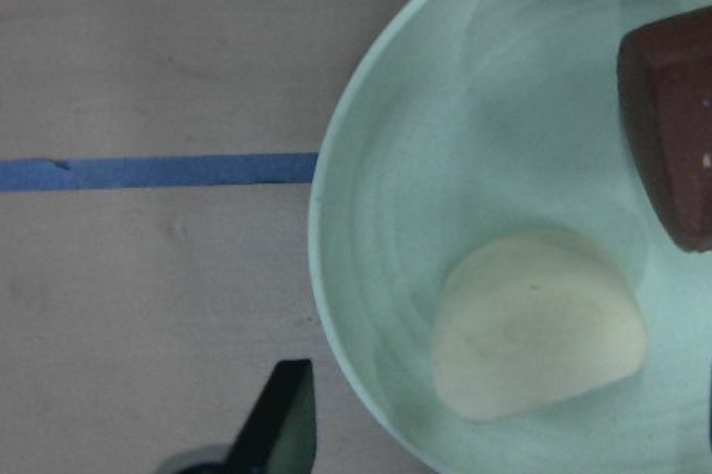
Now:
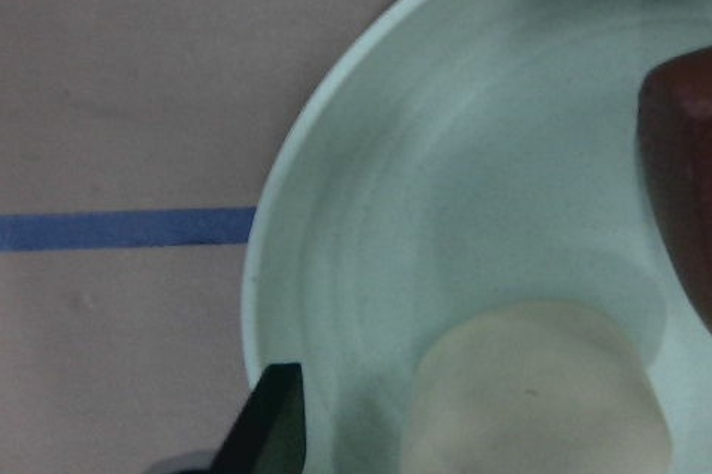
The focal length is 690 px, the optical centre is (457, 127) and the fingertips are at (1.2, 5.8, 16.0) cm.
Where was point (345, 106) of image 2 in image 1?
[389, 65]
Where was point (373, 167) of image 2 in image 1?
[410, 119]
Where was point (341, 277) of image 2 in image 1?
[383, 211]
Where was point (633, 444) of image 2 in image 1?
[616, 334]
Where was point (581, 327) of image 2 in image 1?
[574, 246]
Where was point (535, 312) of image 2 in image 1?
[537, 235]
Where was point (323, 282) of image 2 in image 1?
[369, 215]
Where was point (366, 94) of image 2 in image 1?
[405, 57]
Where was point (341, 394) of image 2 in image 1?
[381, 306]
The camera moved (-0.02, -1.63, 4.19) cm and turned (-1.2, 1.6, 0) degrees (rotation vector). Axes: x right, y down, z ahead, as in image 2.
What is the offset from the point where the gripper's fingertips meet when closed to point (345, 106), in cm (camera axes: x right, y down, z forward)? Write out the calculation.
In image 1: (389, 65)
Lens distortion: small
Without the rotation = (389, 65) rotated by (1.2, -1.6, 0) degrees = (369, 50)
Shift in y = 50 - 106 = -56 px
Pixels from centre = 50 - 127 = -77 px
Depth = (focal length * move down - pixels from centre * move ahead) / shift = (690 * (-1.63) - (-77) * 4.19) / (-56) = (-1124.7 - (-322.63)) / (-56) = -802.07 / (-56) = 14.3 cm
Right of the camera = (x - centre x) * depth / focal length = (345 - 457) * 14.3 / 690 = -2.3 cm
Down from the camera = (y - centre y) * depth / focal length = (106 - 127) * 14.3 / 690 = -0.4 cm
From the fingertips = (right, down, depth) - fingertips = (-2.3, -0.4, 14.3) - (1.2, 5.8, 16.0) = (-3.5, -6.2, -1.7) cm
Would closing now pinch that exact spot? no
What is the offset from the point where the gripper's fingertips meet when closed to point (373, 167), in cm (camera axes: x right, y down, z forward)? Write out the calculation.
In image 1: (410, 119)
Lens distortion: small
Without the rotation = (410, 119) rotated by (1.2, -1.6, 0) degrees = (391, 105)
Shift in y = 105 - 167 = -62 px
Pixels from centre = 105 - 127 = -22 px
Depth = (focal length * move down - pixels from centre * move ahead) / shift = (690 * (-1.63) - (-22) * 4.19) / (-62) = (-1124.7 - (-92.18)) / (-62) = -1032.52 / (-62) = 16.7 cm
Right of the camera = (x - centre x) * depth / focal length = (373 - 457) * 16.7 / 690 = -2.0 cm
Down from the camera = (y - centre y) * depth / focal length = (167 - 127) * 16.7 / 690 = 1.0 cm
From the fingertips = (right, down, depth) - fingertips = (-2.0, 1.0, 16.7) - (1.2, 5.8, 16.0) = (-3.2, -4.8, 0.7) cm
Would closing now pinch that exact spot? no
